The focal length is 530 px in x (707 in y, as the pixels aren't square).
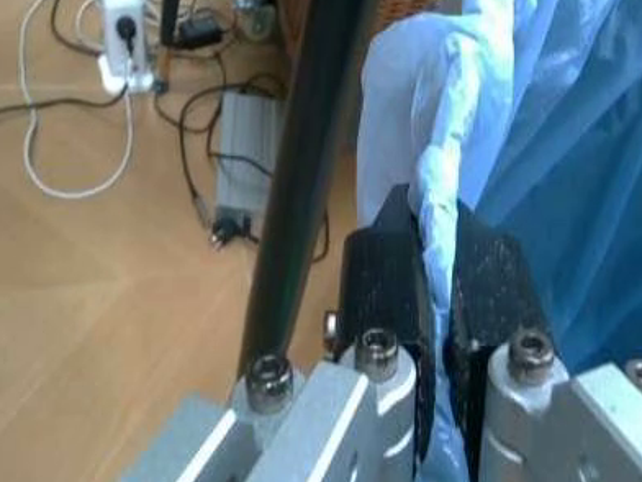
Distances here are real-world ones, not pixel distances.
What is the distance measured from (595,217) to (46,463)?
2.576 feet

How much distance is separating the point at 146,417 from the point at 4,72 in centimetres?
64.7

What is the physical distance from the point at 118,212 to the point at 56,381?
26.0cm

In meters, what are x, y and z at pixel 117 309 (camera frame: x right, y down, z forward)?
(-0.327, 0.082, 0.908)

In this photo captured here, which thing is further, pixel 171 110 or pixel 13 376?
pixel 171 110

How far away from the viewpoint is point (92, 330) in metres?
0.881

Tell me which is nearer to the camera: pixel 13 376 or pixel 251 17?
pixel 13 376

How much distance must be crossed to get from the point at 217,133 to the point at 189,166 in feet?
0.310

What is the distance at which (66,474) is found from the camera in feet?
2.531

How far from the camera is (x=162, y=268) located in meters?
0.962

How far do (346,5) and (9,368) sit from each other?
0.724m

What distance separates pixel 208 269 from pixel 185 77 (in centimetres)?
40.6

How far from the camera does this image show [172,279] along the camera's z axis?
3.128 feet

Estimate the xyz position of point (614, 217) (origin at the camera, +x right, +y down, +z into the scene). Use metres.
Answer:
(0.113, -0.007, 0.193)

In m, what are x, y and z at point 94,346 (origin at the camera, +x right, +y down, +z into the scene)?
(-0.347, 0.122, 0.870)

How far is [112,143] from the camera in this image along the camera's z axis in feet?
3.542

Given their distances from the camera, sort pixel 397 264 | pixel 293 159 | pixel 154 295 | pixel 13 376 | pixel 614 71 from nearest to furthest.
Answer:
pixel 397 264
pixel 614 71
pixel 293 159
pixel 13 376
pixel 154 295

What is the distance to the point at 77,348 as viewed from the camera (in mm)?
863

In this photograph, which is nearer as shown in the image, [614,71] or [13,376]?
[614,71]

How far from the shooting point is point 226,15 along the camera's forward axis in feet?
4.427

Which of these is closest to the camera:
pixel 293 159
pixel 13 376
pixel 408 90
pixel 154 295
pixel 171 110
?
pixel 408 90

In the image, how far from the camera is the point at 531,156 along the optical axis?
6.97 inches

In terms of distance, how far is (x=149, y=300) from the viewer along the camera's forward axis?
92.5cm
